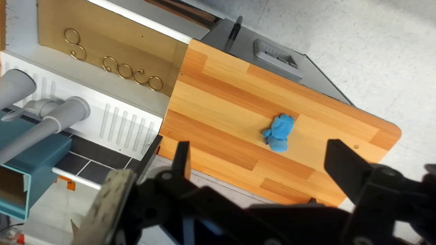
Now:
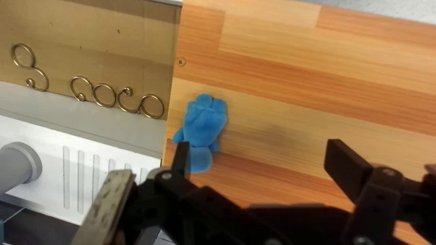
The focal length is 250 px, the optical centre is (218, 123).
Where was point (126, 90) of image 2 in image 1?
[140, 70]
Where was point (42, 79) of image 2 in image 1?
[82, 53]
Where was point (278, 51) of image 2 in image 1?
[229, 78]
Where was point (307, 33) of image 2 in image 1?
[243, 74]
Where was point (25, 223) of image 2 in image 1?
[75, 142]
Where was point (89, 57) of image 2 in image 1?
[118, 46]
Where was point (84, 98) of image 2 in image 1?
[110, 70]
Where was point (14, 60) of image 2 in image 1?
[64, 37]
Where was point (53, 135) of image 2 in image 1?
[101, 96]
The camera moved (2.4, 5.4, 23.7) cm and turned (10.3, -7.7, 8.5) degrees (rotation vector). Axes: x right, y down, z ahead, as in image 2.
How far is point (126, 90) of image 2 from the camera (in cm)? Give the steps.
In image 1: (140, 70)
Lens distortion: small
With the camera's turn undone = (140, 70) rotated by (-10.3, 7.7, -8.5) degrees = (173, 126)
Shift in x = 173 - 126 = 47 px
Pixels from centre = 173 - 218 = -45 px
Depth = (focal length × move right - pixels from centre × move ahead) / shift = (250 × 2.4 - (-45) × 23.7) / 47 = (600 - (-1066.5)) / 47 = 1666.5 / 47 = 35.5 cm
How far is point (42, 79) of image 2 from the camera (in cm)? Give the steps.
In image 1: (82, 53)
Lens distortion: small
With the camera's turn undone = (82, 53) rotated by (-10.3, 7.7, -8.5) degrees = (121, 119)
Shift in x = 121 - 42 = 79 px
Pixels from centre = 121 - 218 = -97 px
Depth = (focal length × move right - pixels from centre × move ahead) / shift = (250 × 2.4 - (-97) × 23.7) / 79 = (600 - (-2298.9)) / 79 = 2898.9 / 79 = 36.7 cm
